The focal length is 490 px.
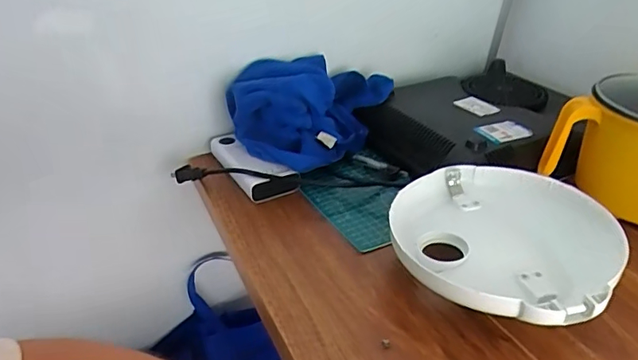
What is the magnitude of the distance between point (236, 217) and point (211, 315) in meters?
0.347

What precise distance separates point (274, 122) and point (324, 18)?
0.175 m

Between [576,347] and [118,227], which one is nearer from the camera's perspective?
[576,347]

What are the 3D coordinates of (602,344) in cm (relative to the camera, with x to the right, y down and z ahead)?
(23.4, 13.6, 40.7)

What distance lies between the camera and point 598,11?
2.869 ft

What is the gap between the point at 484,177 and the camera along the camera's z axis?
21.55 inches

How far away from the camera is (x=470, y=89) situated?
76.1 cm

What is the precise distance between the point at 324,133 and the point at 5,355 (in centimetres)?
45.1

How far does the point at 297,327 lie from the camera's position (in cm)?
42.4

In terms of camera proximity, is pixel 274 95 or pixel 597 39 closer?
pixel 274 95

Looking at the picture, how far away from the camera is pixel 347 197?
600mm

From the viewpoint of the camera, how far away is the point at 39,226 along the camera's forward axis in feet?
2.607

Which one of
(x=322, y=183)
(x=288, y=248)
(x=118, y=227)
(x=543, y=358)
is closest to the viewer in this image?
(x=543, y=358)

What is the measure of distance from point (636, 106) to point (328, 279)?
1.314 feet

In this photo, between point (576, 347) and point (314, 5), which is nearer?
point (576, 347)

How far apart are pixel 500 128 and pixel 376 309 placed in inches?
12.70

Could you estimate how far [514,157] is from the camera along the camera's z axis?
0.605 m

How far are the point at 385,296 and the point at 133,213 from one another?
43.6 centimetres

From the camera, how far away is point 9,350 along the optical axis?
11.14 inches

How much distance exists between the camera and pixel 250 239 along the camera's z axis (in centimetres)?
53.5

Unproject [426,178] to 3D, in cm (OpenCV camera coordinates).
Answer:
(11.7, -0.2, 53.5)

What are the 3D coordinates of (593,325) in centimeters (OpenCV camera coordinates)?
(23.4, 12.4, 42.0)

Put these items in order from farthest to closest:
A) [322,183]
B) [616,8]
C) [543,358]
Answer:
1. [616,8]
2. [322,183]
3. [543,358]
